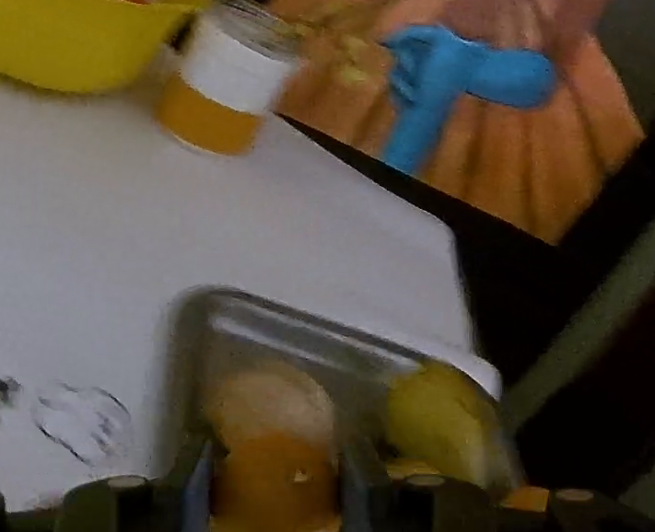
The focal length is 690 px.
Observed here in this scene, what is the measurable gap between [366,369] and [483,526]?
30.4 cm

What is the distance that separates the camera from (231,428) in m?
0.284

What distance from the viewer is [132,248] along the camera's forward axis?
374 mm

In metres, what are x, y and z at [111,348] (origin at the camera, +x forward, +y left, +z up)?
(0.309, 0.101, -0.039)

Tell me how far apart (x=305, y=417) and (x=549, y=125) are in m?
0.805

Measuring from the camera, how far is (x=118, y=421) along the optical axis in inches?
10.93

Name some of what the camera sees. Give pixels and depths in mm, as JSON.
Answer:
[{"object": "metal tray", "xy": [270, 327], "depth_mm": 371}]

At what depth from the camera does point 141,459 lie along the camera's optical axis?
0.268 m

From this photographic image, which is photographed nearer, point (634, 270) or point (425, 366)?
point (425, 366)

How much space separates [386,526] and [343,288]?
356mm

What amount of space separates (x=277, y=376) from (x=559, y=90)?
31.25 inches

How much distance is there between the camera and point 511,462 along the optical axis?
0.369 m

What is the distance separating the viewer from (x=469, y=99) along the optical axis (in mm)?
923

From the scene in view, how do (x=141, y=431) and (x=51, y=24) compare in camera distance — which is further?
(x=51, y=24)

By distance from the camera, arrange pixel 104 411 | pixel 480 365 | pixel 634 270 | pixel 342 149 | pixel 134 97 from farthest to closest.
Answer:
1. pixel 634 270
2. pixel 342 149
3. pixel 134 97
4. pixel 480 365
5. pixel 104 411

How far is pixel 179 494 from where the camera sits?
111 millimetres

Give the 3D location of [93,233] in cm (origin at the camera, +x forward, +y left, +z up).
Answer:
(36.7, 13.1, 1.9)

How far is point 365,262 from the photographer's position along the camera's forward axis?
505mm
